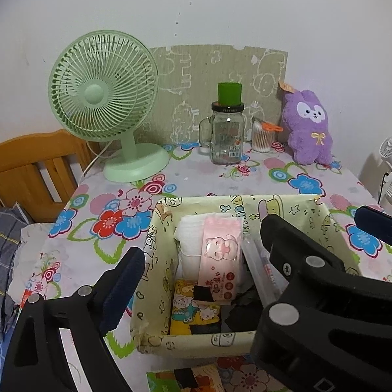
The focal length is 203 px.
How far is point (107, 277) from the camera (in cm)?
8.1
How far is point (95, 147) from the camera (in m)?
0.52
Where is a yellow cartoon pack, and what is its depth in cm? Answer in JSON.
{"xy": [195, 309], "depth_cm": 18.2}
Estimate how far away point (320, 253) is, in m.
0.07
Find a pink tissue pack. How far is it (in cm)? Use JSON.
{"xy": [222, 254], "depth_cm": 20.2}
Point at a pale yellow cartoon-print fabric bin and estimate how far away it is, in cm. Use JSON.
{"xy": [149, 254], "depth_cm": 16.6}
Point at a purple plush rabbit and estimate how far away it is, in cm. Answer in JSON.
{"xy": [308, 128], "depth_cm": 45.7}
